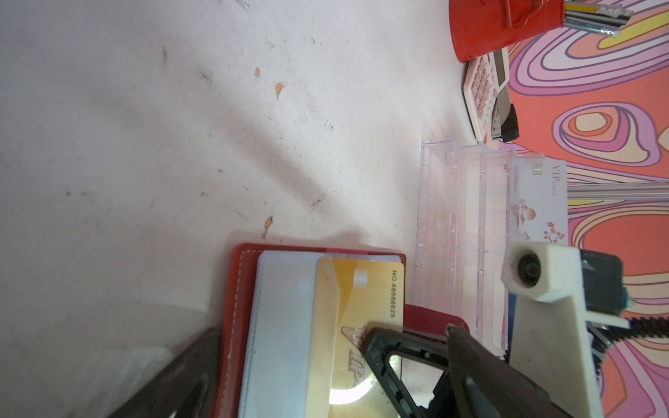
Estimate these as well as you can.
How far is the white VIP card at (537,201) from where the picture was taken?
10.4 in

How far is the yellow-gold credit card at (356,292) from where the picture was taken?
5.7 in

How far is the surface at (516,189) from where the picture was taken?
10.5 in

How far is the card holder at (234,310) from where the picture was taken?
3.9 in

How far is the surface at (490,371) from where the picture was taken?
2.8 in

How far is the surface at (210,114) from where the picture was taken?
3.8 in

